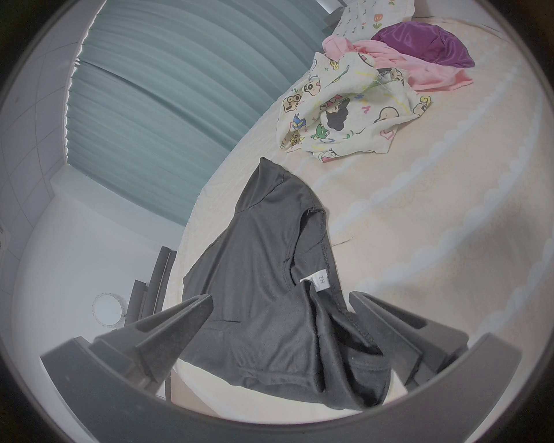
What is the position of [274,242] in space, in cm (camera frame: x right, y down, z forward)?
(-0.3, 3.2, 22.6)

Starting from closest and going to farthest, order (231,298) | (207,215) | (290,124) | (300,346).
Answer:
1. (300,346)
2. (231,298)
3. (290,124)
4. (207,215)

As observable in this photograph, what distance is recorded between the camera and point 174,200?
6.532 feet

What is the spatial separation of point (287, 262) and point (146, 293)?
242.7 centimetres

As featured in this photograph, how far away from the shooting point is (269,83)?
1.03 meters

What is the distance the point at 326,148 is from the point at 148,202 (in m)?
2.71

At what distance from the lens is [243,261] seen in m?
0.27

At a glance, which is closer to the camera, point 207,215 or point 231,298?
point 231,298

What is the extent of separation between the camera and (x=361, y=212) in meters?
0.15

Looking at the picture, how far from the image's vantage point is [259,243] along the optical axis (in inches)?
9.98

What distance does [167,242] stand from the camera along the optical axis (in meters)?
2.08

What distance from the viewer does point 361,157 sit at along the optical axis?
17.7 cm

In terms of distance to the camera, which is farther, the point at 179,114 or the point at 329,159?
the point at 179,114

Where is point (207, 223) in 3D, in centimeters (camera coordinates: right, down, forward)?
(-30.9, 0.7, 62.7)

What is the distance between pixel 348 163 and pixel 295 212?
105 millimetres

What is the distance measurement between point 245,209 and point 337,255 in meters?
0.25

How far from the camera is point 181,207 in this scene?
6.953ft

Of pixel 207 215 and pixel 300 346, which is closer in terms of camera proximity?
pixel 300 346

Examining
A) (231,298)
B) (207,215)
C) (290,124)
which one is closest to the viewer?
(231,298)

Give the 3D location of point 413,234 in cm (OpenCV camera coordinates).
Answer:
(11.9, 1.1, 10.2)

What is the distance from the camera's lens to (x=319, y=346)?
108 mm

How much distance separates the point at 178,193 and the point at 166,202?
1.053ft

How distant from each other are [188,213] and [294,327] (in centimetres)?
258.3
